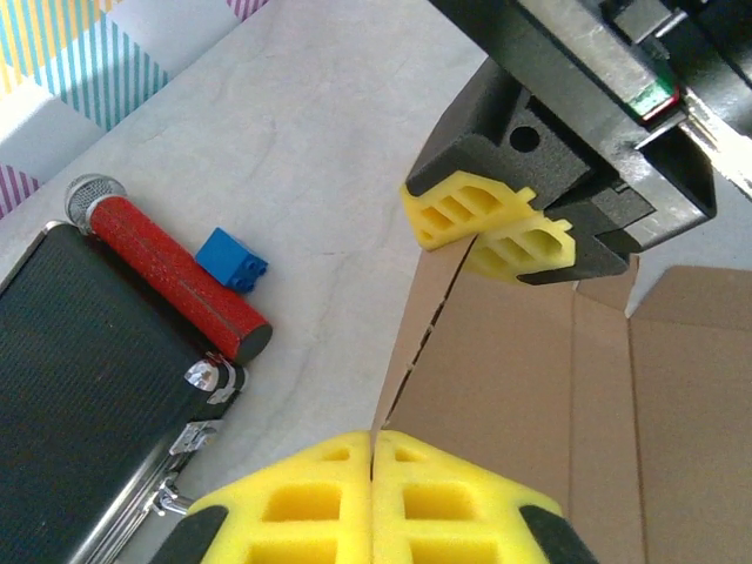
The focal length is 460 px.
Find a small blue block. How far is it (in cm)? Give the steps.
Location: (223, 255)
Edge pixels: (205, 244), (256, 282)
Apparent size = √((256 - 205)² + (282 - 244)²) = 64 px
True size ≈ 4.9 cm
Depth = focal length × true size / apparent size = 460 × 4.9 / 64 = 35.2 cm
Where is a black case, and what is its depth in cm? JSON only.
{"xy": [98, 353], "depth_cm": 32.2}
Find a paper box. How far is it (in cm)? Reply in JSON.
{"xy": [653, 376], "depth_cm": 26.5}
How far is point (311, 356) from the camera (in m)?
0.349
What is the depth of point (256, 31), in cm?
43.6
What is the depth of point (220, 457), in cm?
35.1
